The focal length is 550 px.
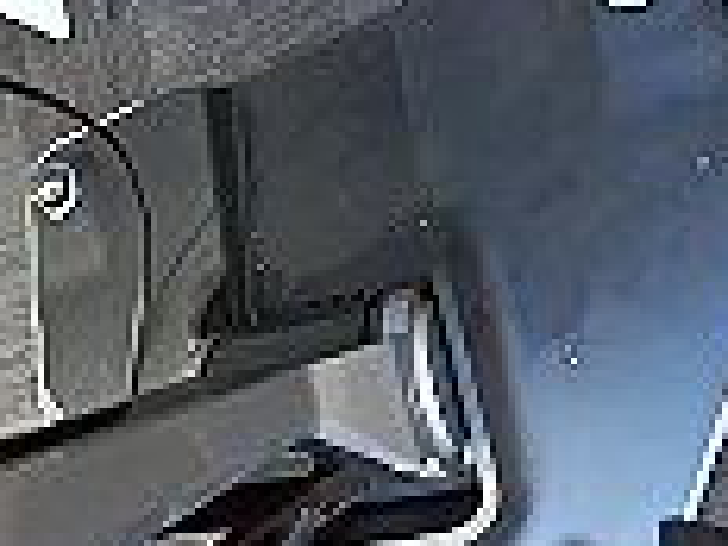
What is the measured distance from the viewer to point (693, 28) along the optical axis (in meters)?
0.354

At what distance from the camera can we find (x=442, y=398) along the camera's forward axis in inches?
13.45

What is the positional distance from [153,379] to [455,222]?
302 millimetres

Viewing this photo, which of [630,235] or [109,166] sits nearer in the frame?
[630,235]

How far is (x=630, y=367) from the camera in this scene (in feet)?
1.143

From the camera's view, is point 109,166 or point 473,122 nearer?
point 473,122

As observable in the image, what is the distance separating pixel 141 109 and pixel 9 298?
608mm

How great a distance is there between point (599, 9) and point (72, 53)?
83.6cm

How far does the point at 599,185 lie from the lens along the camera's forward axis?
14.50 inches

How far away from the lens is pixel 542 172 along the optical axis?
0.385 metres

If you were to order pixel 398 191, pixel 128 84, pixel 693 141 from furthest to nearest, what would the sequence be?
pixel 128 84, pixel 398 191, pixel 693 141

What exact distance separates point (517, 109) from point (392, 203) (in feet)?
0.408

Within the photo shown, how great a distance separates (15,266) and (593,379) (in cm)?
95.9

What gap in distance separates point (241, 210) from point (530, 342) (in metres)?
0.286

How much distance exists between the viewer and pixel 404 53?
439 mm

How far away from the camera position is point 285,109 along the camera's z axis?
1.723ft

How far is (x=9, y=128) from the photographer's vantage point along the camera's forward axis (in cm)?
95.3

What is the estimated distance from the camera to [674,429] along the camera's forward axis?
33.5cm

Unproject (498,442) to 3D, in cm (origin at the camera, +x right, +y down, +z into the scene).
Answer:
(9.3, 11.7, 37.1)

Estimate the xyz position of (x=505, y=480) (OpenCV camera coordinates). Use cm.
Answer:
(9.7, 14.2, 36.7)

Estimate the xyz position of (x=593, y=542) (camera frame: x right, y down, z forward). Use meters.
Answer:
(0.150, 0.177, 0.345)

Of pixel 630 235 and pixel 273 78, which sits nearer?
pixel 630 235

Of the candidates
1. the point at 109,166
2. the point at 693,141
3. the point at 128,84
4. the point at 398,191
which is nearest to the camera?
the point at 693,141
